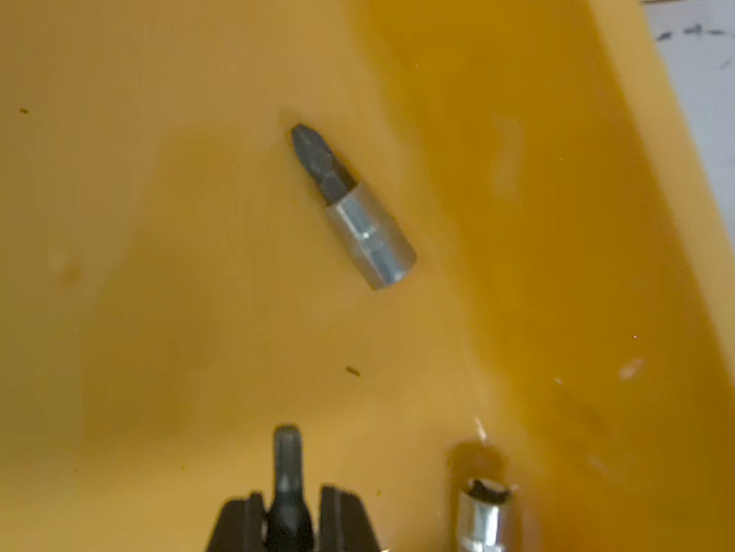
Q: Point <486, 211> — depth? A rough figure will do.
A: 12 cm.
Q: Which has the larger distance to the camera, point <555, 54> or point <336, 384>?
A: Point <336, 384>.
Q: How much further away from here is point <221, 433> than point <597, 162>? A rough figure will do.
A: 5 cm.
Q: Checking: how far is point <516, 383> from my camera right now? A rough figure will do.
A: 14 cm.
Q: Find the distance between point <251, 5> and the camera. A rough figure will do.
A: 12 cm.
Q: What distance separates point <597, 162> from point <251, 5>? A rough figure will do.
A: 7 cm.
